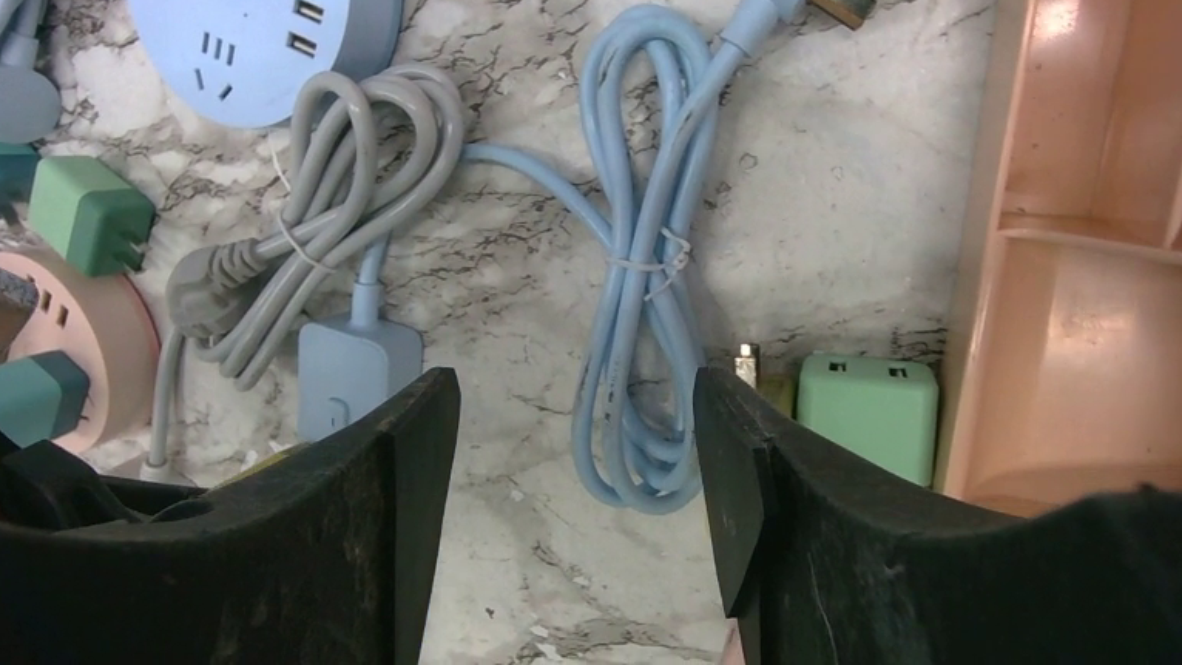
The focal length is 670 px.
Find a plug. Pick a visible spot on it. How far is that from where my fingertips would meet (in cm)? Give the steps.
Where the fingertips would meet: pixel (577, 382), depth: about 14.9 cm
Plug: pixel (91, 213), depth: about 29.8 cm
Ahead = object depth - fingertip depth = 29.8 - 14.9 = 14.9 cm
Right of the fingertips: about -22.6 cm
Down from the fingertips: about -5.7 cm
Straight-line distance = sqrt(ahead^2 + right^2 + down^2) = sqrt(14.9^2 + (-22.6)^2 + (-5.7)^2) = 27.7 cm
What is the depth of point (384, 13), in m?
0.242
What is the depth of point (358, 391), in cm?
26.4
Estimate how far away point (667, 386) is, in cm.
25.0
